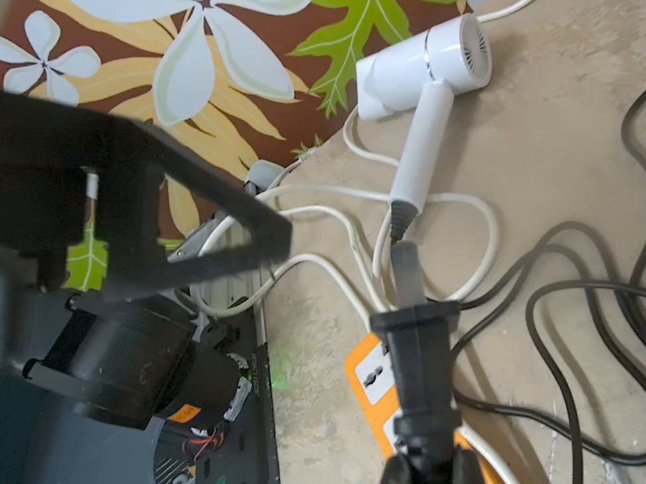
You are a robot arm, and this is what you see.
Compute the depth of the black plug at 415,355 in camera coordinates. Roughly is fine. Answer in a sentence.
Relative to the camera, the black plug at 415,355 sits at a depth of 9 centimeters.
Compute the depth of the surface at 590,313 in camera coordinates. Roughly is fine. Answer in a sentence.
Relative to the camera, the surface at 590,313 sits at a depth of 26 centimeters.
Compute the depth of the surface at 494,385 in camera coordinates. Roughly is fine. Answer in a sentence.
Relative to the camera, the surface at 494,385 sits at a depth of 28 centimeters.
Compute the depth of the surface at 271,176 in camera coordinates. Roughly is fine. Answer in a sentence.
Relative to the camera, the surface at 271,176 sits at a depth of 68 centimeters.
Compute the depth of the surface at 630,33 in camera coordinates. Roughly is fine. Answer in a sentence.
Relative to the camera, the surface at 630,33 sits at a depth of 34 centimeters.
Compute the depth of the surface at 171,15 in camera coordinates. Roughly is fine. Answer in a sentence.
Relative to the camera, the surface at 171,15 sits at a depth of 53 centimeters.
